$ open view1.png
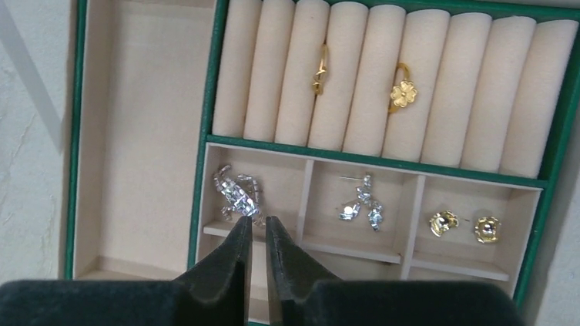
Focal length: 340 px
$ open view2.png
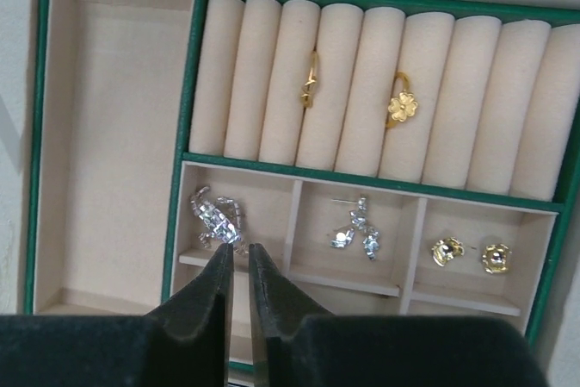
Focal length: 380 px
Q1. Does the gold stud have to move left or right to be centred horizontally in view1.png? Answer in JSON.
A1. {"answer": "left"}

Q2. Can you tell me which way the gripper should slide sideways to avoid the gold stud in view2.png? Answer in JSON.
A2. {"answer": "left"}

